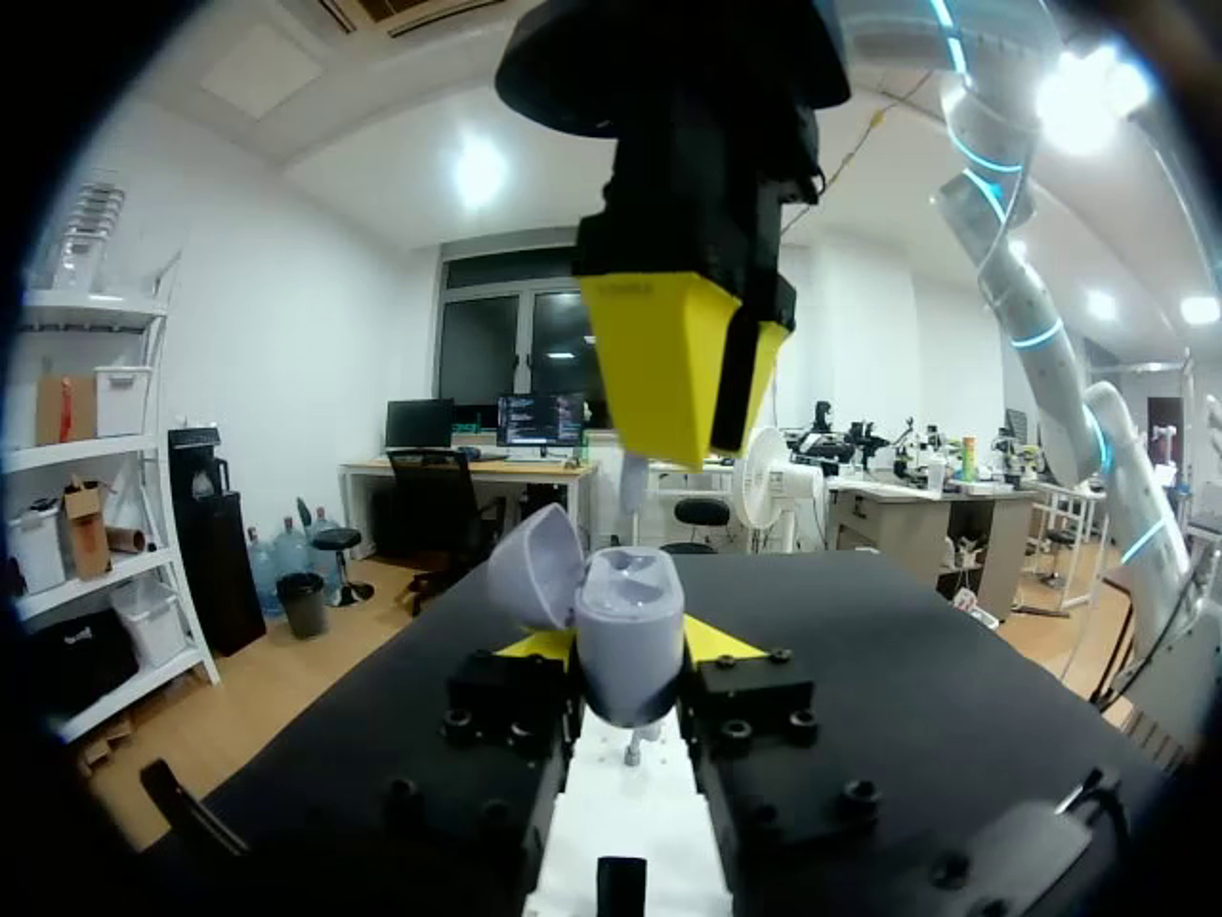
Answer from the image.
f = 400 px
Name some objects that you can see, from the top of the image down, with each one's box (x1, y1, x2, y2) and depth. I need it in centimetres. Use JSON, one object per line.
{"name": "computer monitor", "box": [496, 394, 584, 447], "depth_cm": 251.4}
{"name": "computer monitor", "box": [386, 399, 454, 451], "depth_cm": 256.3}
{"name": "white electric fan", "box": [731, 428, 823, 554], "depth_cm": 118.7}
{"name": "black office chair", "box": [388, 449, 506, 617], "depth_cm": 176.8}
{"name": "black office chair", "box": [661, 497, 731, 554], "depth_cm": 205.2}
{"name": "black stool", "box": [311, 527, 374, 608], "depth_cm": 171.9}
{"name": "black trash bin", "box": [277, 573, 328, 640], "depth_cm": 131.1}

